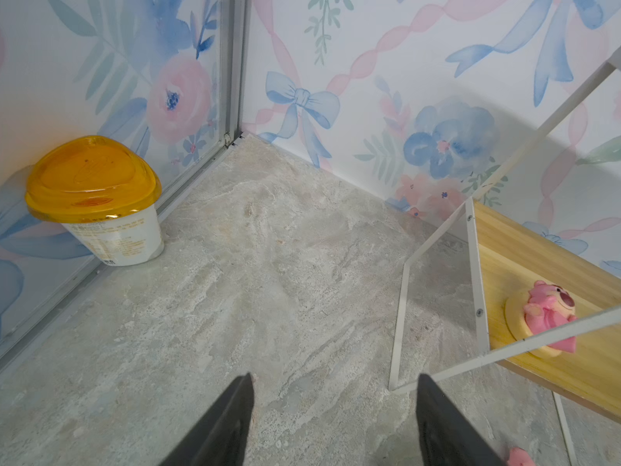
**Question:** tcp to the pink bear figurine at (549, 308) along the approach axis, how far
Reply in plain English.
**Answer:** The approach depth from the fingertips to the pink bear figurine at (549, 308) is about 0.107 m.

**Question:** does the gripper need to shift left to line up with the pink bear figurine at (549, 308)
**Answer:** No

